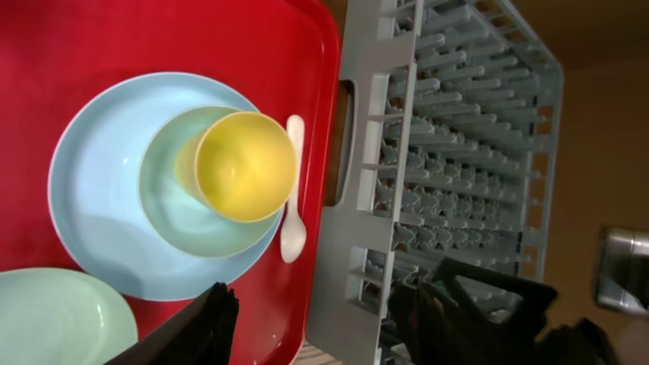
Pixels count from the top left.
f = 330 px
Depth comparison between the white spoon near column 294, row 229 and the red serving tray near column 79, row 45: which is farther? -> the white spoon
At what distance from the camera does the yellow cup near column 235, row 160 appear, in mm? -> 294 mm
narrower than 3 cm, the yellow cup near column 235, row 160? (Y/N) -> N
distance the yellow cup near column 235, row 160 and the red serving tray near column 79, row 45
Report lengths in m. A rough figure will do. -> 0.14 m
